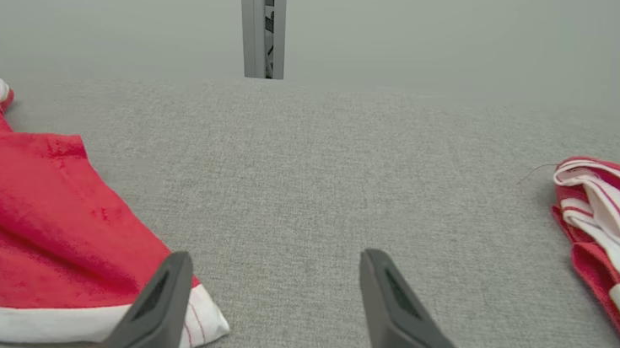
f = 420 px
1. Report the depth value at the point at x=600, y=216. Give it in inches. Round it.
around 9 inches
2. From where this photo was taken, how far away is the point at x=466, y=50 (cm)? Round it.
around 69 centimeters
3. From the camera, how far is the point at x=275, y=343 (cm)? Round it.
around 16 centimeters
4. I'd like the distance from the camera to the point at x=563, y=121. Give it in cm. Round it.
around 38 centimeters
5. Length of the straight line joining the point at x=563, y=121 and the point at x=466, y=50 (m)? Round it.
around 0.35 meters
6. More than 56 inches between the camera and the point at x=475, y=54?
nope
